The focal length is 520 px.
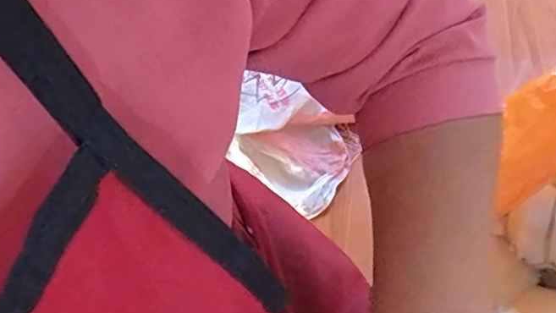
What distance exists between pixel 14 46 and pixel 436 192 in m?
0.197

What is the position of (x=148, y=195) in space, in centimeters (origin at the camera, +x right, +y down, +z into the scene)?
(-4.2, 1.3, 18.1)

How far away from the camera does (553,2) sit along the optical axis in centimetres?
142.2

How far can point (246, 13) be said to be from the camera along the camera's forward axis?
0.635 feet

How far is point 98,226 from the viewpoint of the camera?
16.9cm

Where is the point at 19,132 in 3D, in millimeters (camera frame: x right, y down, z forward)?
(-73, -7, 162)

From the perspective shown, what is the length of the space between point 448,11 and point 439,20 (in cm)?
1.2

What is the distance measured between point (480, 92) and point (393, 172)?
6.9cm

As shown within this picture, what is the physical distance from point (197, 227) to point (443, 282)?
13.2 cm

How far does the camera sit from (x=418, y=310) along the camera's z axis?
25.1cm

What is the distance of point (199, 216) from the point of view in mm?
192

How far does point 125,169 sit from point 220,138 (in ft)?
0.149

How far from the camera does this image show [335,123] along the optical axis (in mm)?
976

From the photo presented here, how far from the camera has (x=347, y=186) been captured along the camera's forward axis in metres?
0.968

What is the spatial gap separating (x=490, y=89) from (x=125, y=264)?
0.213 metres

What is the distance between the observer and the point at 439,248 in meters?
0.258

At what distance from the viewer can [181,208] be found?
0.618ft

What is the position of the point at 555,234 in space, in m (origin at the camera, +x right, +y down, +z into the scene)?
(0.380, 0.107, 0.663)
